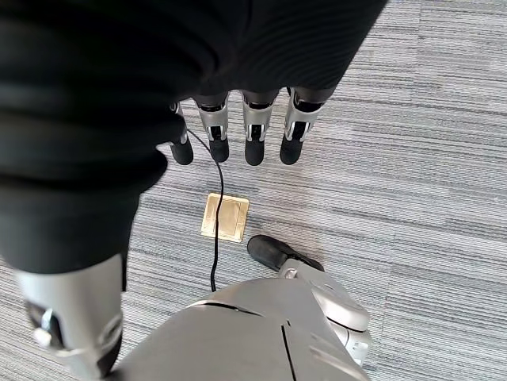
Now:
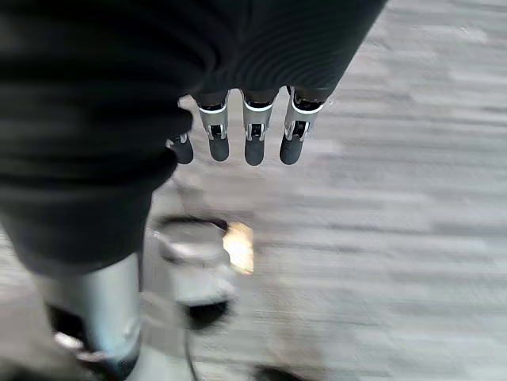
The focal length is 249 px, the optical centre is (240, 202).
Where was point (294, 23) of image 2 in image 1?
on the gripper
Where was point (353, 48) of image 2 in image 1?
on the gripper
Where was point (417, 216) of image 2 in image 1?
[431, 208]
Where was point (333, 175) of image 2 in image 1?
[344, 157]
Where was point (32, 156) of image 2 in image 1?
on the gripper
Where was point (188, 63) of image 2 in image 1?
on the gripper
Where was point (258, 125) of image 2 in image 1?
on the gripper
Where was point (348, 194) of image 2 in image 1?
[357, 177]
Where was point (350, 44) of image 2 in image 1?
on the gripper
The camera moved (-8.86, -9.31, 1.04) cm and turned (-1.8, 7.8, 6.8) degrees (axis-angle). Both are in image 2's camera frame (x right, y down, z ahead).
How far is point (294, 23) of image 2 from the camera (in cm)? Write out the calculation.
In image 1: it moves with the camera, so can't triangulate
Depth ~ 7.0 cm
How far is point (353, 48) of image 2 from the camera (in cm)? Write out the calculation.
In image 1: it moves with the camera, so can't triangulate
Depth ~ 8.5 cm
